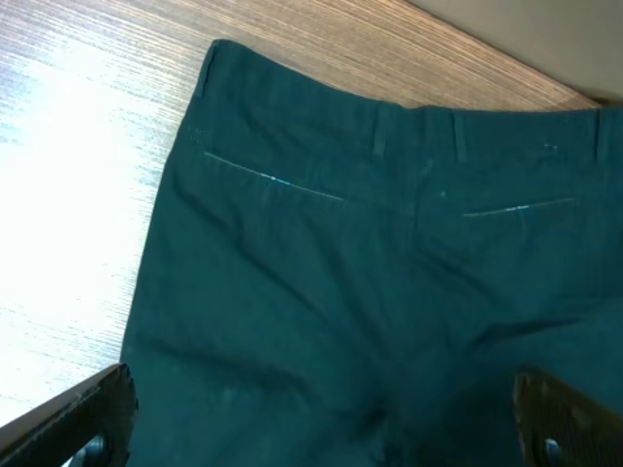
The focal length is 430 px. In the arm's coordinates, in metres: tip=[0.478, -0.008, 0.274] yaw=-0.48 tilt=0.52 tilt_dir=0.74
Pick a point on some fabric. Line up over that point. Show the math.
Fabric: at (400, 252)
Where the gripper would land: (264, 282)
Gap right in the image: about 0.126 m
Gap up in the image: about 0.027 m
Image right, in the arm's axes = (cos(yaw), sin(yaw)) = (cos(-0.48), sin(-0.48)) = (0.887, -0.462)
Image up, in the arm's axes = (-sin(yaw), cos(yaw)) = (0.462, 0.887)
Move = gap right * image right + gap up * image up = 0.126 * (0.887, -0.462) + 0.027 * (0.462, 0.887) = (0.124, -0.034) m
Goal = tip + move = (0.478, -0.008) + (0.124, -0.034) = (0.602, -0.042) m
Length of the move = sqrt(0.124^2 + (-0.034)^2) = 0.129 m
Lined up before moving (within 0.02 m)? 0.129 >= 0.02, so no
